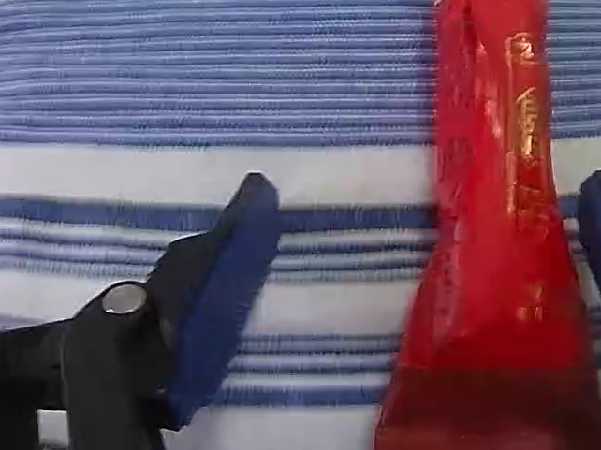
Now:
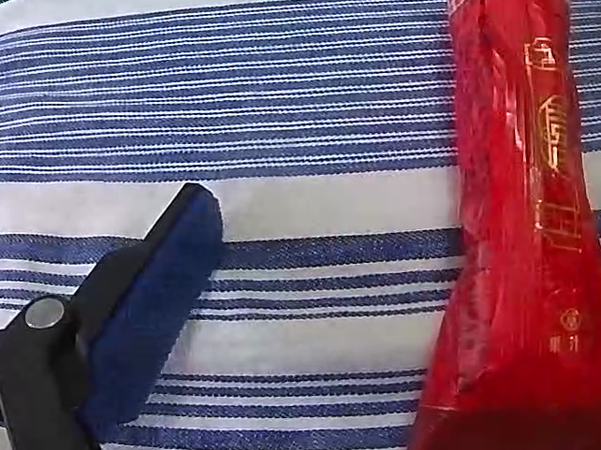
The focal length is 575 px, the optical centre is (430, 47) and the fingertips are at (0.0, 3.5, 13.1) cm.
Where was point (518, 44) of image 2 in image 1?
[500, 37]
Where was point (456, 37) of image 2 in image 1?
[441, 25]
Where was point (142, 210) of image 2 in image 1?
[133, 174]
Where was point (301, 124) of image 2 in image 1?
[290, 98]
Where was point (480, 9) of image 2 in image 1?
[466, 1]
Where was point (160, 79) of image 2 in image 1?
[154, 48]
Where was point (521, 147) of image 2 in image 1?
[498, 134]
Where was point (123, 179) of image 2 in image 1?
[116, 143]
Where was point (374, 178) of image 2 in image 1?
[358, 153]
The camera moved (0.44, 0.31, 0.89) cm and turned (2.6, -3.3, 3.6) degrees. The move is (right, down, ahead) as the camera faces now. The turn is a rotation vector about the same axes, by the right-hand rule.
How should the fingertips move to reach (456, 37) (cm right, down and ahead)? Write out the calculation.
Match in image 1: (441, 25)
Lens distortion: small
With the camera's turn undone = (441, 25) rotated by (-2.6, 3.3, -3.6) degrees = (474, 49)
Parallax in x = 474 - 456 = 18 px
Pixels from centre = 474 - 430 = 44 px
Depth = (focal length × move right - pixels from centre × move ahead) / parallax = (575 × 0.44 - 44 × 0.89) / 18 = (253 - 39.16) / 18 = 213.84 / 18 = 11.9 cm
Right of the camera = (x - centre x) × depth / focal length = (456 - 430) × 11.9 / 575 = 0.5 cm
Down from the camera = (y - centre y) × depth / focal length = (37 - 47) × 11.9 / 575 = -0.2 cm
Offset = (right, down, depth) - fingertips = (0.5, -0.2, 11.9) - (0.0, 3.5, 13.1) = (0.5, -3.7, -1.2) cm
Between the fingers? no
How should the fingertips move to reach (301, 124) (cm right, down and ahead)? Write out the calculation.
Match in image 1: (290, 98)
Lens distortion: small
With the camera's turn undone = (290, 98) rotated by (-2.6, 3.3, -3.6) degrees = (328, 131)
Parallax in x = 328 - 301 = 27 px
Pixels from centre = 328 - 430 = -102 px
Depth = (focal length × move right - pixels from centre × move ahead) / parallax = (575 × 0.44 - (-102) × 0.89) / 27 = (253 - (-90.78)) / 27 = 343.78 / 27 = 12.7 cm
Right of the camera = (x - centre x) × depth / focal length = (301 - 430) × 12.7 / 575 = -2.8 cm
Down from the camera = (y - centre y) × depth / focal length = (124 - 47) × 12.7 / 575 = 1.7 cm
Offset = (right, down, depth) - fingertips = (-2.8, 1.7, 12.7) - (0.0, 3.5, 13.1) = (-2.8, -1.8, -0.4) cm
Between the fingers? maybe
